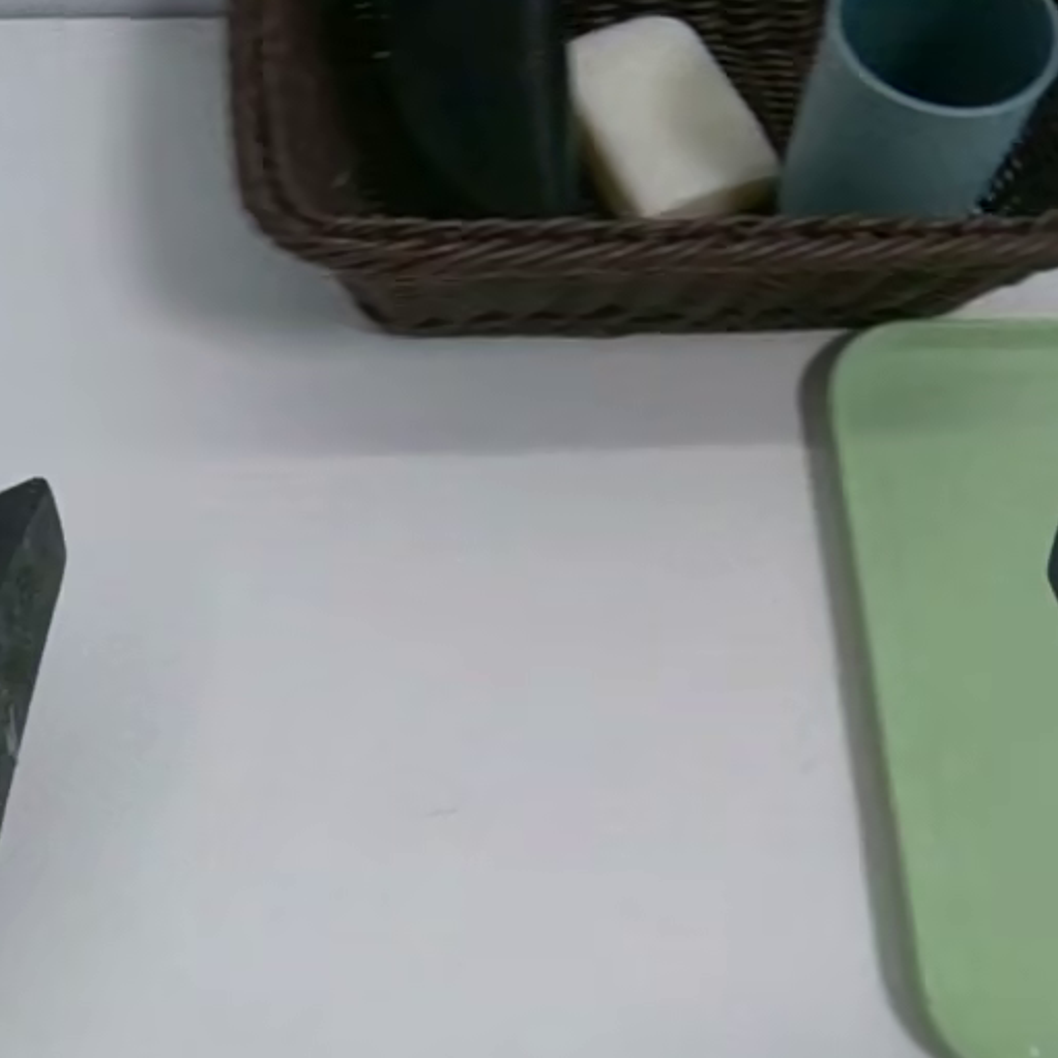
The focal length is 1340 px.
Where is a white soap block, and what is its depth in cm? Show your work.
Location: (678, 145)
Opposite edges: (585, 144), (742, 99)
Size in pixels = √((742 - 585)² + (144 - 99)²) = 163 px
Physical size ≈ 6.1 cm
Distance from the camera = focal length × physical size / size in pixels = 1340 × 6.1 / 163 = 50.1 cm
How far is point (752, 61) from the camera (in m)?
0.546
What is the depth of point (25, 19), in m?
0.567
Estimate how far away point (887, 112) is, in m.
0.399
